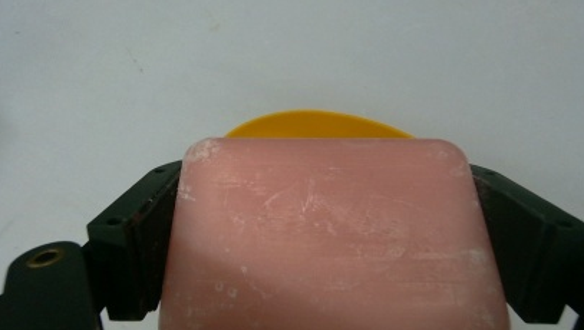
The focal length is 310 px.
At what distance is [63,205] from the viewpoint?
0.217 metres

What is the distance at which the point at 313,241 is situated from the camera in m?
0.066

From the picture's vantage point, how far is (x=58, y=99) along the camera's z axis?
0.851ft

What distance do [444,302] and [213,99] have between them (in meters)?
0.207

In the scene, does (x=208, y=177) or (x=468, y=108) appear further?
(x=468, y=108)

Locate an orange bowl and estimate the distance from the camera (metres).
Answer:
(316, 125), 0.150 metres

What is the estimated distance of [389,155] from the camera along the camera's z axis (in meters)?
0.076

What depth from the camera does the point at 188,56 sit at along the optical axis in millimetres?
254

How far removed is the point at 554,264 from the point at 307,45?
213mm

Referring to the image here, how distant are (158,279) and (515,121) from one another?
0.212 meters

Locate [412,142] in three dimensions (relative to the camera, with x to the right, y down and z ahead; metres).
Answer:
(0.030, -0.006, 0.078)

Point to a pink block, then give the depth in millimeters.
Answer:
(326, 237), 66 millimeters

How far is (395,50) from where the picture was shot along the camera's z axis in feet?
0.736

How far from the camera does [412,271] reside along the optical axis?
0.208 feet

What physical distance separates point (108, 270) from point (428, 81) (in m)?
0.211

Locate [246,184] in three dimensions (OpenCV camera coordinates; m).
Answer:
(-0.011, 0.004, 0.072)

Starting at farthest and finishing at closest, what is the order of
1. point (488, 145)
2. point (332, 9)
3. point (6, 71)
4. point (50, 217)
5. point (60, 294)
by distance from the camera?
1. point (6, 71)
2. point (332, 9)
3. point (50, 217)
4. point (488, 145)
5. point (60, 294)

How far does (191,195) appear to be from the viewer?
0.237 ft

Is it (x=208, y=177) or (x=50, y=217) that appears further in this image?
(x=50, y=217)
